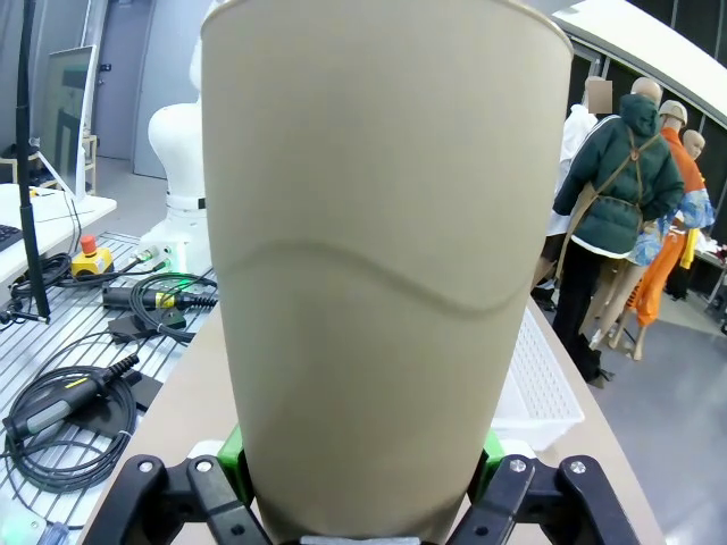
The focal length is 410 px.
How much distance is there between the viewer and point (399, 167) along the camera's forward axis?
55 millimetres

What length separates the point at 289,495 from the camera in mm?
88

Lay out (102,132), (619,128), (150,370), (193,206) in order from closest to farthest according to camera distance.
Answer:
(150,370)
(193,206)
(619,128)
(102,132)

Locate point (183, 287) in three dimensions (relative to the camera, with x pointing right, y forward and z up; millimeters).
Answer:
(-381, 808, -3)

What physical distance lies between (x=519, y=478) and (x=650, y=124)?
199.2 centimetres

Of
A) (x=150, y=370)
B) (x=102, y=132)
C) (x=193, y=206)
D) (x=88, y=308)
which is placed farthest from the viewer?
(x=102, y=132)

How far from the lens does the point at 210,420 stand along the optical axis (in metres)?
0.39

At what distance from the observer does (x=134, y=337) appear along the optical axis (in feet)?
2.15

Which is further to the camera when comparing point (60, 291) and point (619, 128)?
point (619, 128)

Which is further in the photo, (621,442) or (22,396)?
(621,442)

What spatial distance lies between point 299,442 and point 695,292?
6015mm

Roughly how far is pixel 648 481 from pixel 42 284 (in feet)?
7.60

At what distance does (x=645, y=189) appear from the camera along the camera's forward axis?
1.59 m

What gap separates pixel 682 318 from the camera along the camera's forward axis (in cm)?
348.0

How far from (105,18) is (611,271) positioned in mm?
5009

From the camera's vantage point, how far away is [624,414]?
6.353 feet

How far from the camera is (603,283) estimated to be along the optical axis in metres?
2.05

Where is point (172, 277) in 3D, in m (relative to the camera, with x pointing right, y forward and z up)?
(-0.410, 0.811, 0.019)

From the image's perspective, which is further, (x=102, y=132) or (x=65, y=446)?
(x=102, y=132)

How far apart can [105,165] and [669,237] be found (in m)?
5.07

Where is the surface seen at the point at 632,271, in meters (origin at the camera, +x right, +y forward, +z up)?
(1.462, 1.932, 0.079)

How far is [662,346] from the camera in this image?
279.8 centimetres

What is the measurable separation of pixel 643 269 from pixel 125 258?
7.696ft
